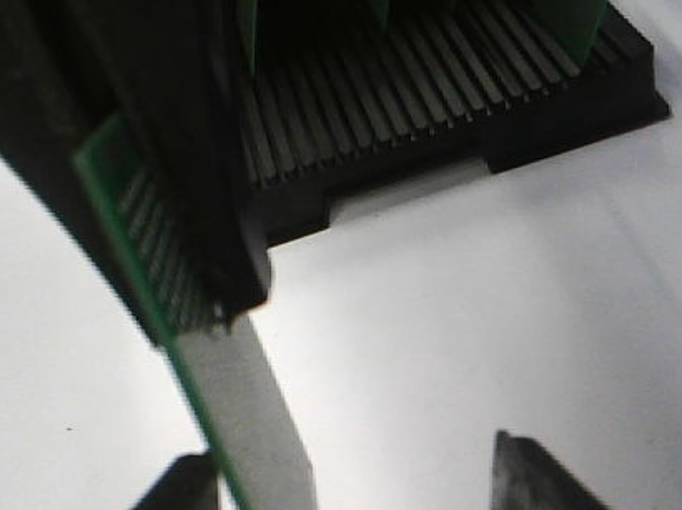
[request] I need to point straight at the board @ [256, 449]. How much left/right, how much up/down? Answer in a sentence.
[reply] 1.4 cm left and 1.1 cm up should do it.
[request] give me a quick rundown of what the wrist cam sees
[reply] A thin green-edged panel is in the left part of the view, next to a large dark part. A black slotted holder with a few green panels standing in it is at the top, on a white surface. Two blurry dark tips, probably the gripper's fingers, show at the bottom edge.
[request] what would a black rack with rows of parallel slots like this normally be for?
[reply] It's normally used to hold thin panels such as circuit boards upright and apart from each other.
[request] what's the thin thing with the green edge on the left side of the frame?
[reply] It looks like a thin green circuit board seen at a steep angle.
